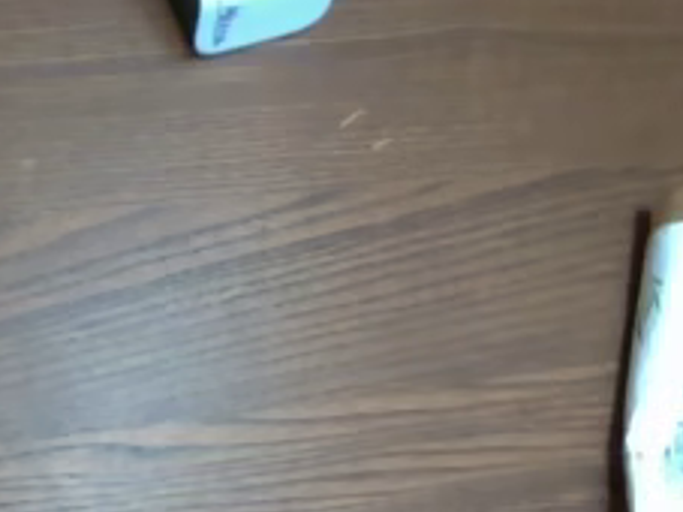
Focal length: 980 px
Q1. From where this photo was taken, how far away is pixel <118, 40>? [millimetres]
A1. Approximately 561 millimetres

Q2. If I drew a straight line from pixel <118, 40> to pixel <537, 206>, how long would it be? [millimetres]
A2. Approximately 269 millimetres

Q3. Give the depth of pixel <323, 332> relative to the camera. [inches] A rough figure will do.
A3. Approximately 21 inches

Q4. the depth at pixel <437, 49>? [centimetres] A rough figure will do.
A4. Approximately 63 centimetres

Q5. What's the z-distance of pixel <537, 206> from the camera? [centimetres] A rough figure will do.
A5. Approximately 62 centimetres

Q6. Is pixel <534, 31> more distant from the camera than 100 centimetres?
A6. No

